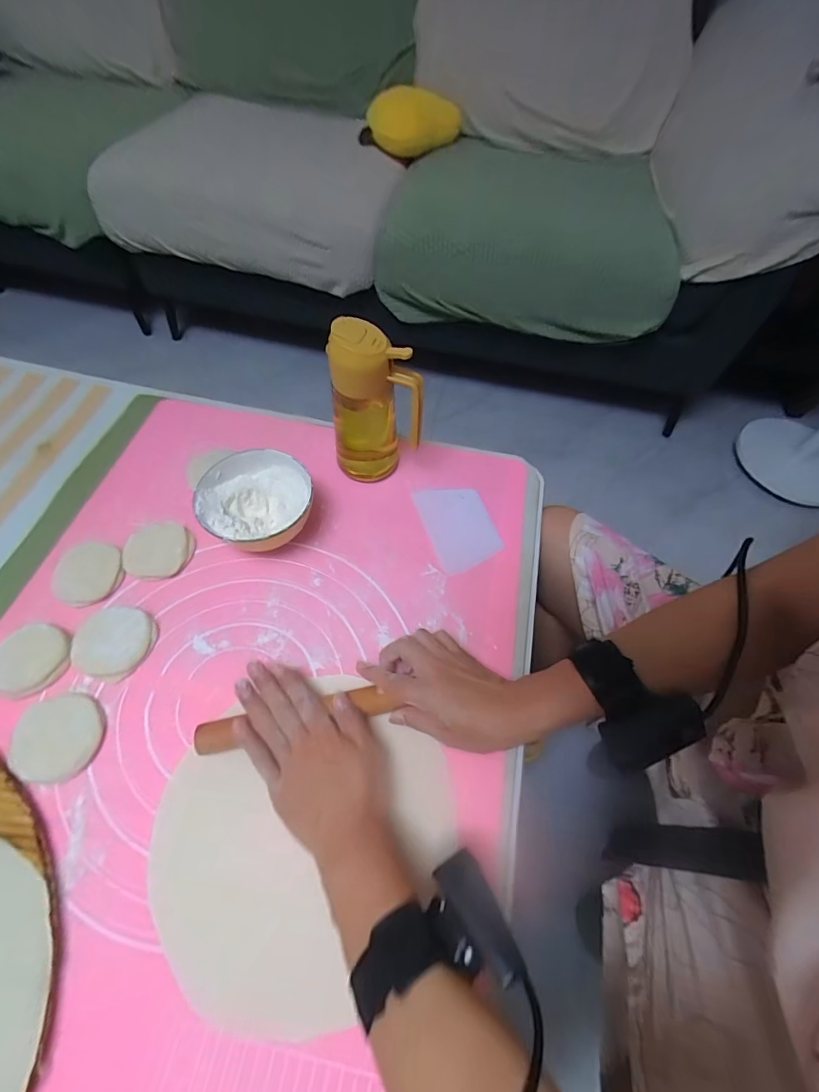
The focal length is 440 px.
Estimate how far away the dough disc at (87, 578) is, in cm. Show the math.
Opposite edges: (53, 574), (123, 574)
Real size ≈ 7.3 cm
Size in pixels = 123 − 53 = 70 px
Depth = focal length × real size ÷ size in pixels = 440 × 7.3 ÷ 70 = 45.9 cm
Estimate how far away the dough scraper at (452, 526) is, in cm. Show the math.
Opposite edges: (429, 489), (465, 572)
Real size ≈ 10.8 cm
Size in pixels = √((465 − 429)² + (572 − 489)²) = 90 px
Depth = focal length × real size ÷ size in pixels = 440 × 10.8 ÷ 90 = 52.8 cm
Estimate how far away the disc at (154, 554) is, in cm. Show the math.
Opposite edges: (122, 549), (194, 549)
Real size ≈ 7.9 cm
Size in pixels = 194 − 122 = 72 px
Depth = focal length × real size ÷ size in pixels = 440 × 7.9 ÷ 72 = 48.3 cm
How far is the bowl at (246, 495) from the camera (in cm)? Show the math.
Opposite edges: (193, 500), (313, 500)
Real size ≈ 13.0 cm
Size in pixels = 313 − 193 = 120 px
Depth = focal length × real size ÷ size in pixels = 440 × 13.0 ÷ 120 = 47.7 cm
